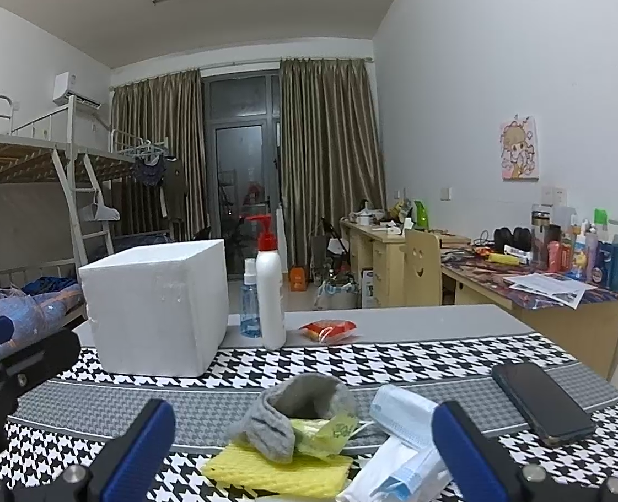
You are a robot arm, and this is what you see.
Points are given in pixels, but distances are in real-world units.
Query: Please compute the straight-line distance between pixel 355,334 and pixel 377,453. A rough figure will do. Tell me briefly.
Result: Estimated: 0.3 m.
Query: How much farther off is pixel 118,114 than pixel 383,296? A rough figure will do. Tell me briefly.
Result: Roughly 1.6 m.
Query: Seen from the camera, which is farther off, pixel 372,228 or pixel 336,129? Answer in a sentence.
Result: My answer is pixel 336,129.
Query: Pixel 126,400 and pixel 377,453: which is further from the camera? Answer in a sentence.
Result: Pixel 126,400 is the farther one.
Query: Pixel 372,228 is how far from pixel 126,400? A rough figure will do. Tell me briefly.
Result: Roughly 2.4 m in a straight line.
